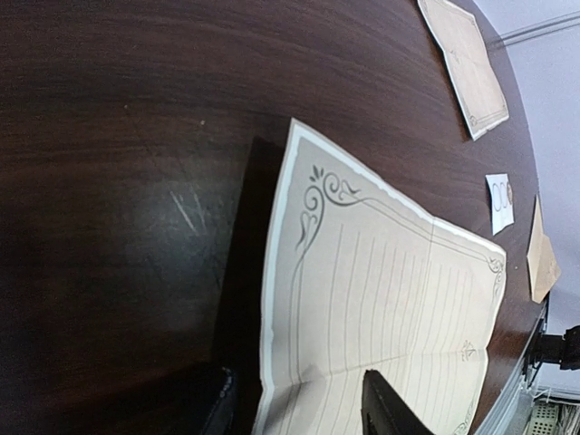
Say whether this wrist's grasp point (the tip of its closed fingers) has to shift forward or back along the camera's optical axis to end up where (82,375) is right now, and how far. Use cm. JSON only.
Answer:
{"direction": "back", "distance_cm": 2.1}

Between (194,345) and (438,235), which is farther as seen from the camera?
(438,235)

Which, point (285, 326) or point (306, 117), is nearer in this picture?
point (285, 326)

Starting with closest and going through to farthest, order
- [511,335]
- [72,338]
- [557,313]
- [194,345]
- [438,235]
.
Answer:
[72,338] < [194,345] < [438,235] < [511,335] < [557,313]

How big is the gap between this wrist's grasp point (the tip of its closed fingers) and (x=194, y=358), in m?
0.04

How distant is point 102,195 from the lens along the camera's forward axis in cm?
8.2

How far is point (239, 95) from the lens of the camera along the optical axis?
4.48 inches

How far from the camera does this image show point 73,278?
0.07 meters

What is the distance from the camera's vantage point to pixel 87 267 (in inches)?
3.05

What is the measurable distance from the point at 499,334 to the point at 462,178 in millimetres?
219

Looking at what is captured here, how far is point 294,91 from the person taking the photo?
0.430ft

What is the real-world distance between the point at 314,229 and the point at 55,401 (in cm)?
11.0

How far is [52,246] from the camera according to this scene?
7.1 centimetres

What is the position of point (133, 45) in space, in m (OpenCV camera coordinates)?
(-0.060, -0.066, 0.087)

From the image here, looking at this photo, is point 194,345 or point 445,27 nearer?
point 194,345

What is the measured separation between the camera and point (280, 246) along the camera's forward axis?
0.10 m

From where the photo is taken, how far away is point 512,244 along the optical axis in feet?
1.16

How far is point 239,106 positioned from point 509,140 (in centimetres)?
47.4

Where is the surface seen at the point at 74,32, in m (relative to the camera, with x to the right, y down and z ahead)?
(-0.079, -0.069, 0.073)

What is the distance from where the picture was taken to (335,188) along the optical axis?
121mm

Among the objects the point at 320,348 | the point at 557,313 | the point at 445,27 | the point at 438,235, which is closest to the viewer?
the point at 320,348

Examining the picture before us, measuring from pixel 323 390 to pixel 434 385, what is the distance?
0.11 metres

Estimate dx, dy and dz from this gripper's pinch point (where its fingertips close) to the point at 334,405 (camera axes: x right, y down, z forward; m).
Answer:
(0.016, 0.028, 0.029)

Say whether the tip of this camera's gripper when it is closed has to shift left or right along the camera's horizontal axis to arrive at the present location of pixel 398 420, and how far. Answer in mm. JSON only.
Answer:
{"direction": "right", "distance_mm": 23}

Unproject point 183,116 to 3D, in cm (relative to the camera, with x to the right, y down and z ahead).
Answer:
(-4.1, -3.9, 9.9)

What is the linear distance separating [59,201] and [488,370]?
0.40m

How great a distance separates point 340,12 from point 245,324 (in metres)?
0.18
